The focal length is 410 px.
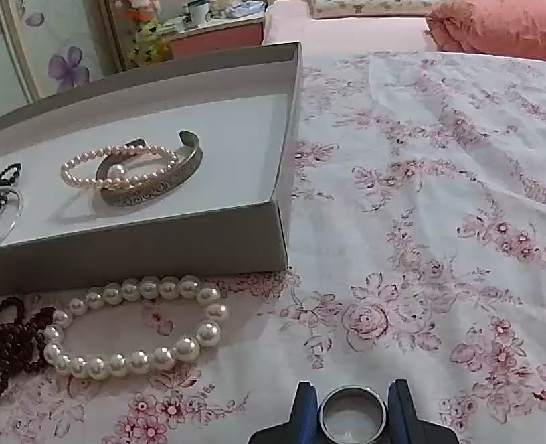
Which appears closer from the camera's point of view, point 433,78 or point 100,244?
point 100,244

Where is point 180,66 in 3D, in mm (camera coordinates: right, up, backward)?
(-79, 128, -319)

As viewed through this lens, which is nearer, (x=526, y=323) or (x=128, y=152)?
(x=526, y=323)

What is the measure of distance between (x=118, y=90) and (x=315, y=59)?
0.178 m

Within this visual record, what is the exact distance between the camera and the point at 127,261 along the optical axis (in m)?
0.164

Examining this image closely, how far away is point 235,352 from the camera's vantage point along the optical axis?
14.2 cm

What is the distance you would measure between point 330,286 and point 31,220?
0.666 ft

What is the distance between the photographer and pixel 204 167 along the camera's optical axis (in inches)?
9.33

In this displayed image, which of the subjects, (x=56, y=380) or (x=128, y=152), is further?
(x=128, y=152)

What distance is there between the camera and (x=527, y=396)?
0.106m

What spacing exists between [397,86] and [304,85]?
0.072m

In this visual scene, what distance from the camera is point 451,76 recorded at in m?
0.306

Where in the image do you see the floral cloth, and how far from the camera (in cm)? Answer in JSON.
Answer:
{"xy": [522, 273], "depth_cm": 14.5}

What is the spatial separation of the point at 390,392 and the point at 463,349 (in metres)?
0.037

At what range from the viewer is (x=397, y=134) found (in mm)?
237

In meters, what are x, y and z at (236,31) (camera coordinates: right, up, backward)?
(-0.202, 0.892, -1.796)

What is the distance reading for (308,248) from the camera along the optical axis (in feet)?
0.573

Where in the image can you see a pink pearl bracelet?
[117, 166]

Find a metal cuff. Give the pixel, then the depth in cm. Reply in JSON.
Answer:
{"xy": [154, 186], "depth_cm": 22.0}

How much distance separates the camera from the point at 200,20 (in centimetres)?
183.6

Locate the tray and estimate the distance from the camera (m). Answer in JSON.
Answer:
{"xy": [281, 233], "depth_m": 0.154}

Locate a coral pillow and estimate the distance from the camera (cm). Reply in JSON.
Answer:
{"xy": [542, 32], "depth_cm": 85.7}

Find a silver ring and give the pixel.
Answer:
[352,427]
